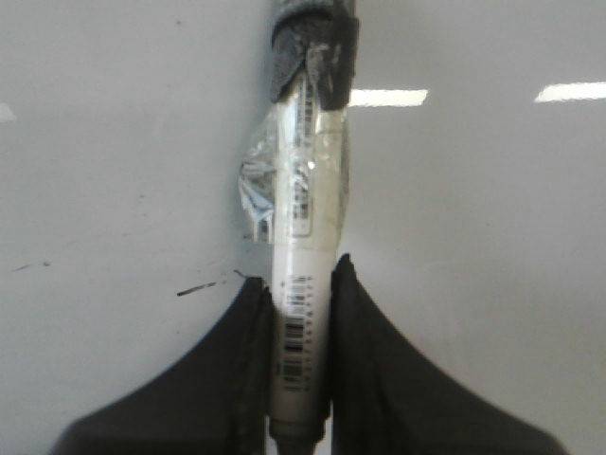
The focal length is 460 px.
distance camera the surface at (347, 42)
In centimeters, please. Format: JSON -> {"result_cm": 10.9}
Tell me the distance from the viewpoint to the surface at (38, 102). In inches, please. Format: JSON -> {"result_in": 5.1}
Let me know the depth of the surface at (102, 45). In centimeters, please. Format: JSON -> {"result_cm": 13.0}
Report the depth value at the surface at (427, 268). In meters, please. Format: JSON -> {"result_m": 0.152}
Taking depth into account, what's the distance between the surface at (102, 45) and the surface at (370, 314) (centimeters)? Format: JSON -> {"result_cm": 10.2}
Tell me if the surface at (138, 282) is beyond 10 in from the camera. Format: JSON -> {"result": false}
